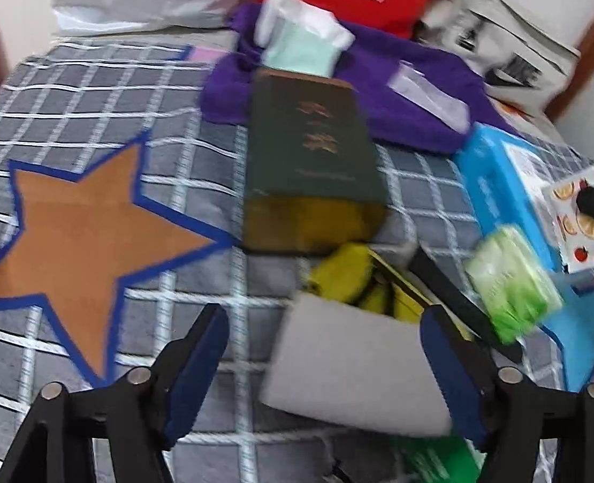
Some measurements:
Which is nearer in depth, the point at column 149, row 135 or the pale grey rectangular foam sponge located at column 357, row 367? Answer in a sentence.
It's the pale grey rectangular foam sponge located at column 357, row 367.

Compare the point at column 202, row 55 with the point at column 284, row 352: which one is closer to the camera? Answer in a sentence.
The point at column 284, row 352 is nearer.

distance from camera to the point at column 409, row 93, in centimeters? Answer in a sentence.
Its depth is about 35cm.

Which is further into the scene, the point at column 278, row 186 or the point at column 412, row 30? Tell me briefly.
the point at column 412, row 30

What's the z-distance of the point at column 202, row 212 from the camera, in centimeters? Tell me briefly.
Somewhere near 21cm.

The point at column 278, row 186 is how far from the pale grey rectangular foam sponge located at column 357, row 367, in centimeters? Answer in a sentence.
It comes to 9cm.

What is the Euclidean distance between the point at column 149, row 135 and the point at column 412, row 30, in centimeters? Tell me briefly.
Approximately 39cm.

